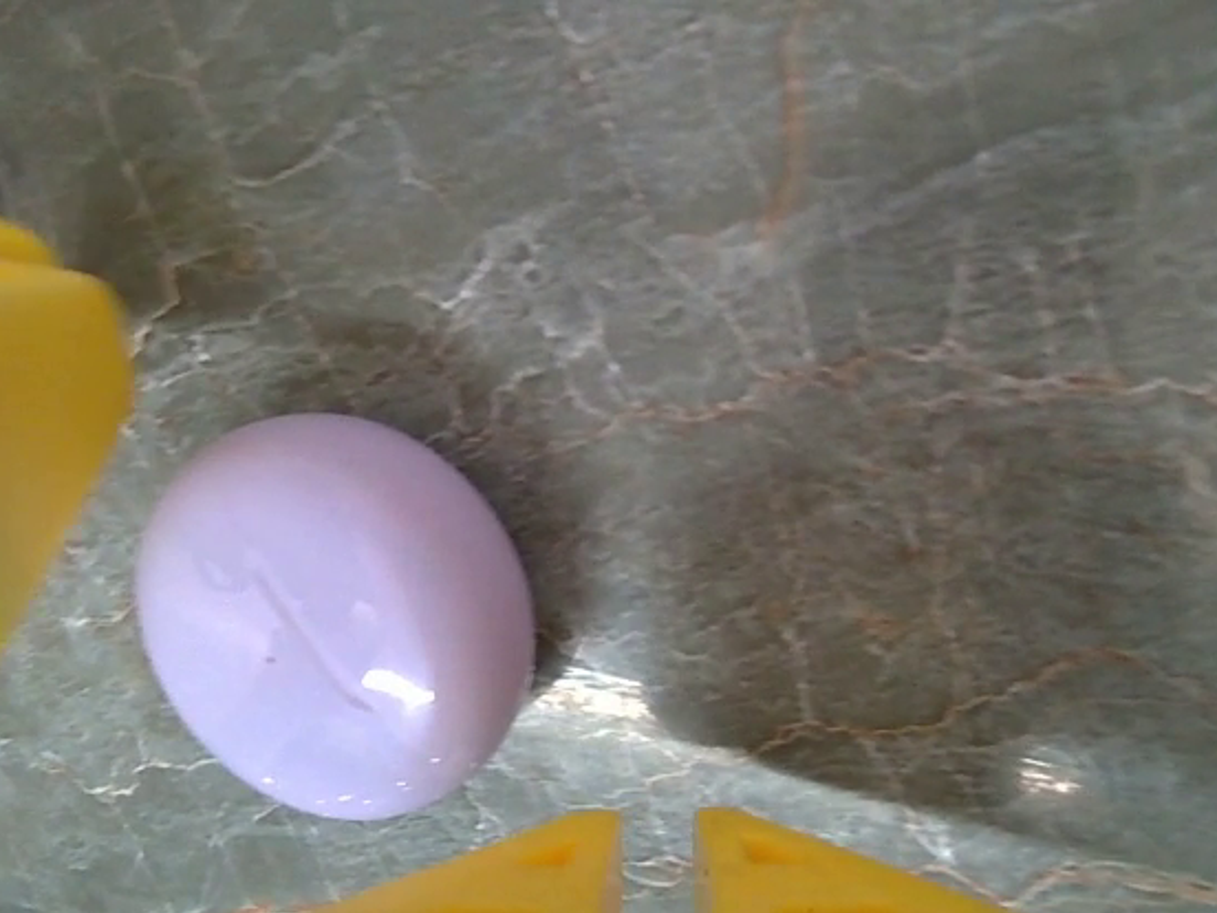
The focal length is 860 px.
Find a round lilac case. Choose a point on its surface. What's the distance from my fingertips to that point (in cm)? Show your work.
Where the fingertips would meet: at (658, 846), depth ≈ 9.3 cm
Round lilac case: at (334, 607), depth ≈ 9.1 cm
Forward = object depth - fingertip depth = 9.1 - 9.3 = -0.2 cm
Right of the fingertips ≈ -3.4 cm
Down from the fingertips ≈ -2.6 cm
Distance = √(forward² + right² + down²) = √((-0.2)² + (-3.4)² + (-2.6)²) = 4.3 cm
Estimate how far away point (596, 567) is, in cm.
10.3
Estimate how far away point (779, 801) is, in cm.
10.5
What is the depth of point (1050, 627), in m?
0.089
